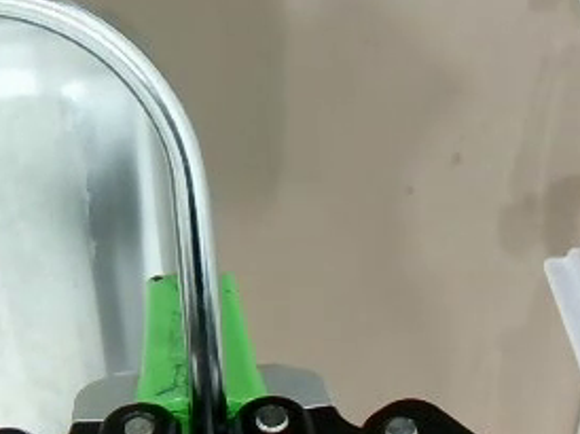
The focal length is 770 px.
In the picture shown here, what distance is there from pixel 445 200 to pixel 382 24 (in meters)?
0.088

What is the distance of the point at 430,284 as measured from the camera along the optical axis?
1.234 feet

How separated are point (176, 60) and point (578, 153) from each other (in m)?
0.199

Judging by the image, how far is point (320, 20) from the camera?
336 millimetres

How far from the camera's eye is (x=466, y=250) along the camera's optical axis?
0.372 meters

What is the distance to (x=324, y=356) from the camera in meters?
0.384

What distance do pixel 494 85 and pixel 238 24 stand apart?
0.402ft

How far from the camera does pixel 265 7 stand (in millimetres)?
333

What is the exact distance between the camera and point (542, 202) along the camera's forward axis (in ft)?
1.205

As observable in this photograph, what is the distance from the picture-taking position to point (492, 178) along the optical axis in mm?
363

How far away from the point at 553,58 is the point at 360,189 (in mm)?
112

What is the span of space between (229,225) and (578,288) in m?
0.161

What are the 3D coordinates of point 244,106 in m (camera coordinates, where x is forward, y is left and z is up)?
(0.345, 0.020, 0.050)

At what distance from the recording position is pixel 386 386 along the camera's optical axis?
39.1 centimetres

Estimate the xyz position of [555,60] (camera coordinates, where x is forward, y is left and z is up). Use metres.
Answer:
(0.348, -0.128, 0.072)

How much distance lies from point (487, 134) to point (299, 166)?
9.1cm

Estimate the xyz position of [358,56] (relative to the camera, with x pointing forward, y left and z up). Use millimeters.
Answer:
(342, -32, 72)

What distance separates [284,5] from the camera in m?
0.333
